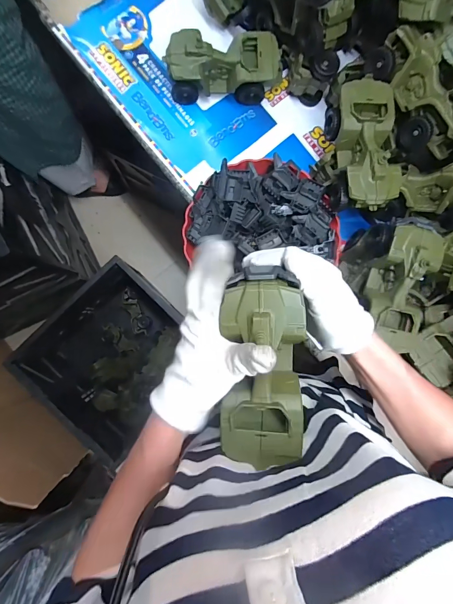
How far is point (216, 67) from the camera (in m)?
0.485
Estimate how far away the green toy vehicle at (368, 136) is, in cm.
46.2
